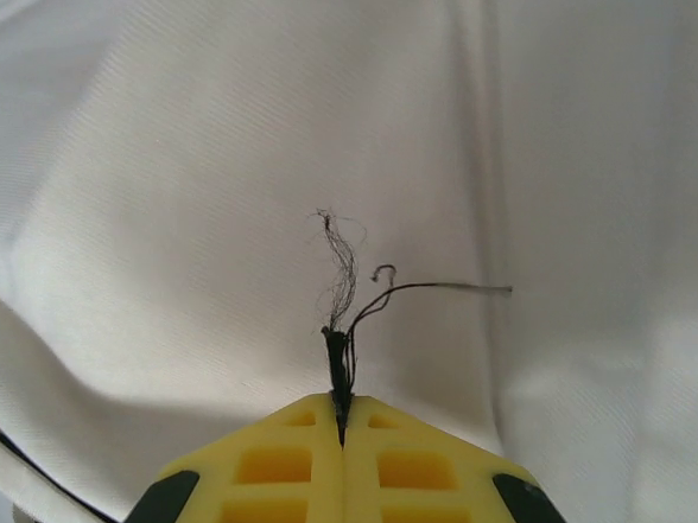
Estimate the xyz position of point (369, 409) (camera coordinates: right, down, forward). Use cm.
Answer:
(0.4, 2.7, 8.4)

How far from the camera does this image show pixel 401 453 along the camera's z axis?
0.236 ft

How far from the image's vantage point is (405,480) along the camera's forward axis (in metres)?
0.07

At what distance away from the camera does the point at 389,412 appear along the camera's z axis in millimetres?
83

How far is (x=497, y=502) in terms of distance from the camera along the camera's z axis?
0.190ft

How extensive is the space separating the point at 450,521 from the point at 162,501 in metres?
0.04

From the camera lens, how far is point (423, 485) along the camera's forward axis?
7.3 cm

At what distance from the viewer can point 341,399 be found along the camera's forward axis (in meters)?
0.09

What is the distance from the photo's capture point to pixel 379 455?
70 mm

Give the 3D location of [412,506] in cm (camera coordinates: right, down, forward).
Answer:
(0.8, 3.1, 5.9)

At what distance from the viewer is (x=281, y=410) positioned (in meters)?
0.08

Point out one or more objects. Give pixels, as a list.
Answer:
- frayed black cord (338,349)

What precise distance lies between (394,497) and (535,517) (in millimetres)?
17
